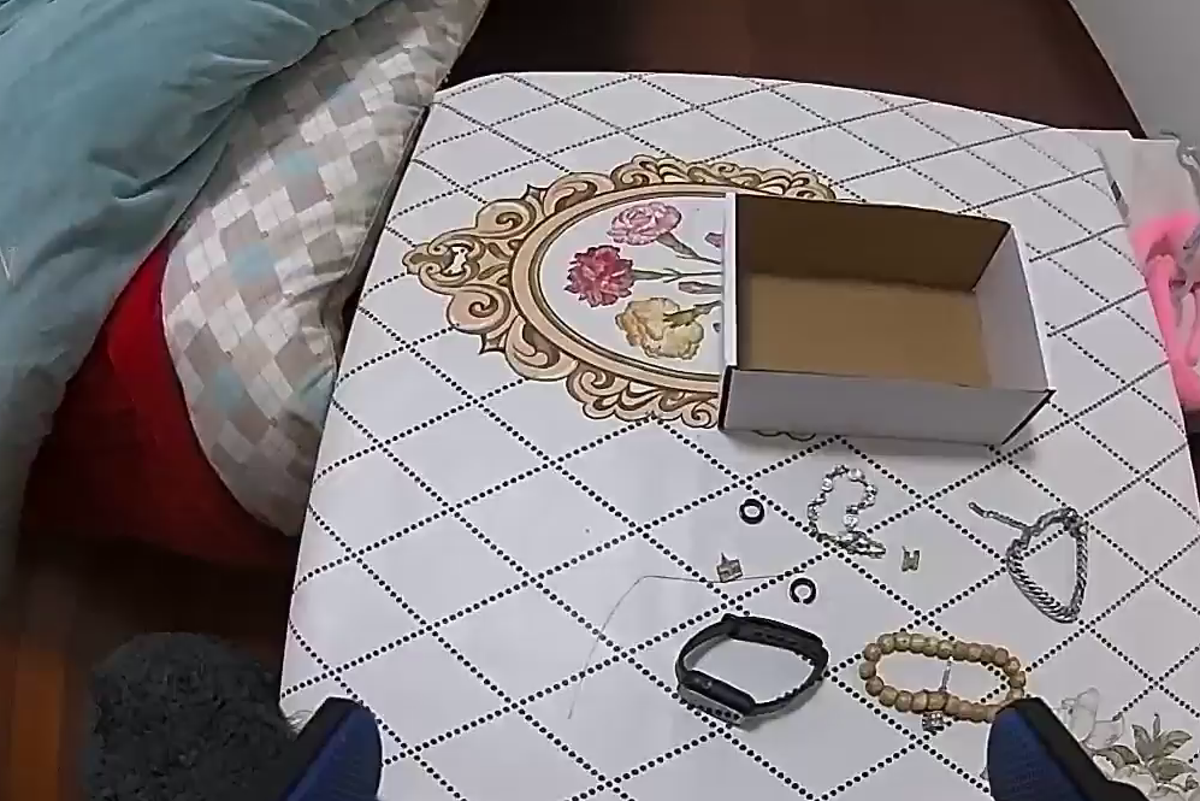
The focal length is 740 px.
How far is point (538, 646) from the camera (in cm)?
37.5
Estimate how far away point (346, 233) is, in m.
0.48
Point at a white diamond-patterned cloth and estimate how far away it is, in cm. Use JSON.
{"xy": [528, 492], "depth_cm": 40.5}
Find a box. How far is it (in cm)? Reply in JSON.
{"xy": [869, 318], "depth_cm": 44.8}
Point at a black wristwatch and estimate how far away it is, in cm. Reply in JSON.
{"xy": [709, 693], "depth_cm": 36.1}
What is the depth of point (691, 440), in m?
0.42
